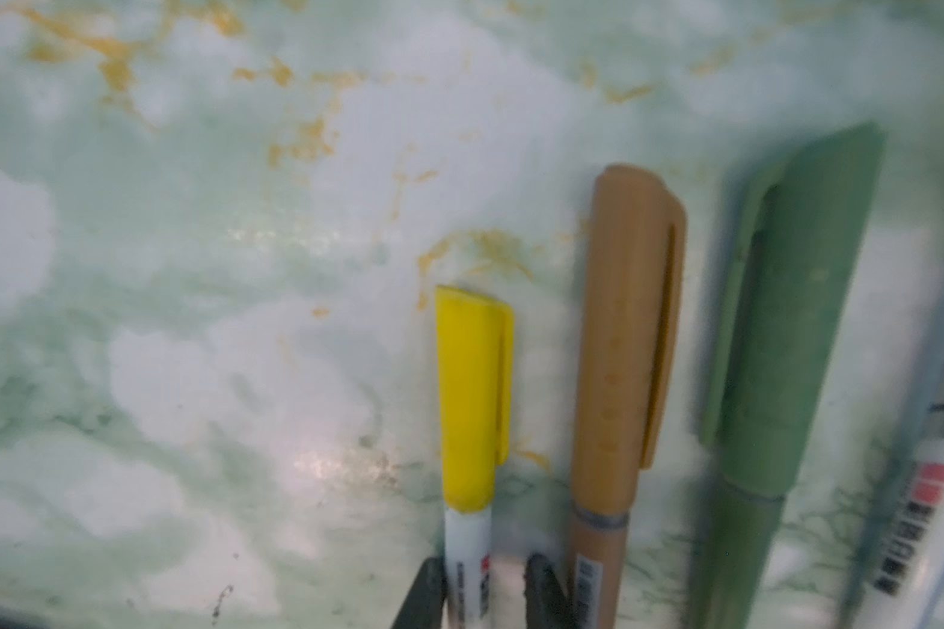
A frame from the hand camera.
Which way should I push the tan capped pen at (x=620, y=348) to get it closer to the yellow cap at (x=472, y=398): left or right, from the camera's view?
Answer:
Left.
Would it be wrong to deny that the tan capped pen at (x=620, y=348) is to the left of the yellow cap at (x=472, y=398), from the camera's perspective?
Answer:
No.
